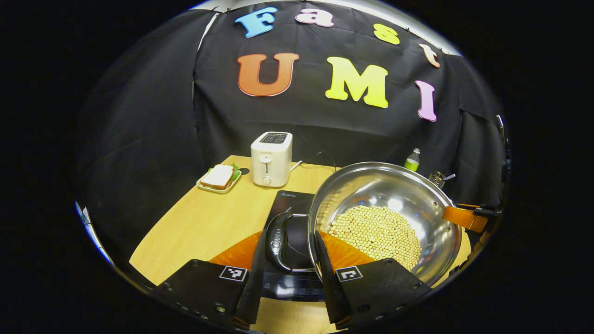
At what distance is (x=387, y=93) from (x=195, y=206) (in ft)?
3.18

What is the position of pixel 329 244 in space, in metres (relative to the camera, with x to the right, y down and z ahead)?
(0.027, 0.068, 0.101)

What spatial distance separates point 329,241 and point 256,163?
380 millimetres

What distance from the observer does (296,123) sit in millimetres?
689

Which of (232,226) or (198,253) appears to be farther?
(232,226)

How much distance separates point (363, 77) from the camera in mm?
537

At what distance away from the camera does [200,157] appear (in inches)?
28.37

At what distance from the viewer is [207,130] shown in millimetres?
679

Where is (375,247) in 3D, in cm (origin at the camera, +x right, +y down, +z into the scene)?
(10.8, 12.2, 15.5)

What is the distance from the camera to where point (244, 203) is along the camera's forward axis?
15.73 inches

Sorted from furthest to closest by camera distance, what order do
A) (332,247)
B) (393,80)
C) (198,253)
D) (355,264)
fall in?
(393,80)
(198,253)
(332,247)
(355,264)

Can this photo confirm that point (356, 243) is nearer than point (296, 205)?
Yes

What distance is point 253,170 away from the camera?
1.538ft

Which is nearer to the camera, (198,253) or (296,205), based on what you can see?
(198,253)

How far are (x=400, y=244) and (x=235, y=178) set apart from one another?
0.51m

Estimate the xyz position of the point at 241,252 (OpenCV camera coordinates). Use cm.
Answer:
(-4.1, 7.1, 8.9)

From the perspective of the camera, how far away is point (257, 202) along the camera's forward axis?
16.08 inches

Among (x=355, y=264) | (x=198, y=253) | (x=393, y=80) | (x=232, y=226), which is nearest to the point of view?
(x=355, y=264)

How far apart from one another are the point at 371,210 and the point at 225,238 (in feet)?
1.00

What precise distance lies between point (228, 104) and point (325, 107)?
1.590 ft

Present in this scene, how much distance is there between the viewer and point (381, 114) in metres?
0.62

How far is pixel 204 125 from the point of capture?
663mm

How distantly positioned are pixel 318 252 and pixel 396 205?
202 mm
